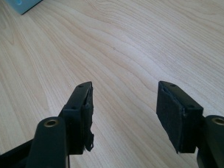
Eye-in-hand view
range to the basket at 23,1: 0.27 metres
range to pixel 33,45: 0.25 metres
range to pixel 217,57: 0.17 metres
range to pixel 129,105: 0.17 metres
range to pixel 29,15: 0.28 metres
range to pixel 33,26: 0.26 metres
